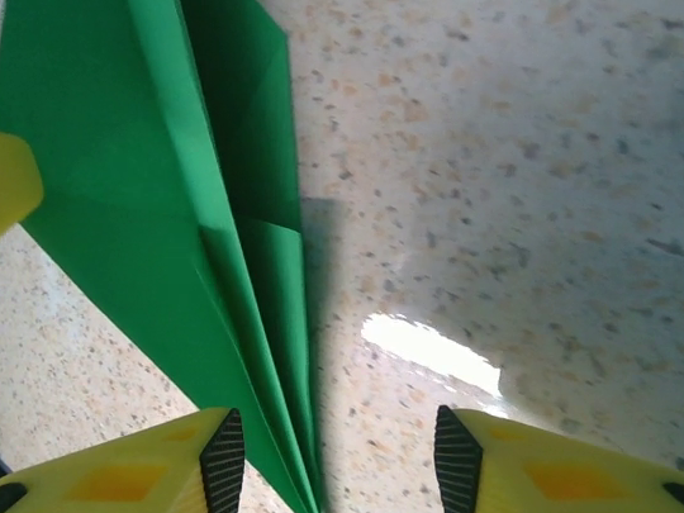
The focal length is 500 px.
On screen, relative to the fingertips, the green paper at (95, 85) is higher.
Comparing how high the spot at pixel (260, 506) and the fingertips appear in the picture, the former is lower.
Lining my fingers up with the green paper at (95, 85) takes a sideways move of 6.3 cm to the left.
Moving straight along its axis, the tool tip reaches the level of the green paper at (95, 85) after 6.5 cm.
